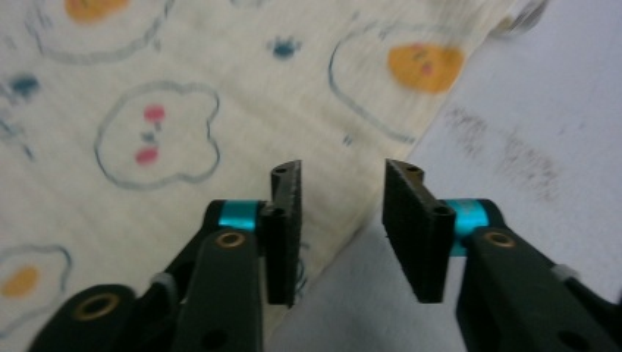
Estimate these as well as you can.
**Question:** How far do you reckon the surface at 404,289 is from the surface at 131,170?
**Answer:** Around 0.108 meters

**Question:** Give me the depth of the surface at 304,273.
**Answer:** Around 0.104 meters

**Question:** Now find how far the surface at 304,273 is from the surface at 33,191.
**Answer:** Around 0.104 meters

**Question:** How far into the scene is the surface at 131,170, counting from the camera?
**Answer:** Around 0.121 meters

**Question:** How far away does the surface at 404,289 sit from the point where this was shot?
**Answer:** Around 0.102 meters

